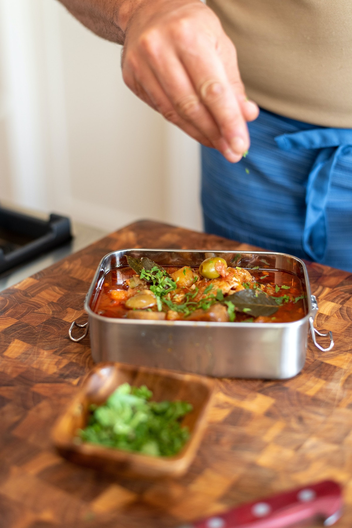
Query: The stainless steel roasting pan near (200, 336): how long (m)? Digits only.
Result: 0.222
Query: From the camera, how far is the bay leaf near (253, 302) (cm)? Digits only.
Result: 72.5
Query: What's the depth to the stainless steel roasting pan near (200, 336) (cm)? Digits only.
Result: 67.9
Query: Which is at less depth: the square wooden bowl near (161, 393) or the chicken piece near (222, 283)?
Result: square wooden bowl
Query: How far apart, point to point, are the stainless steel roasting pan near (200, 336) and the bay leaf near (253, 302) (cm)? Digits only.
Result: 7.2
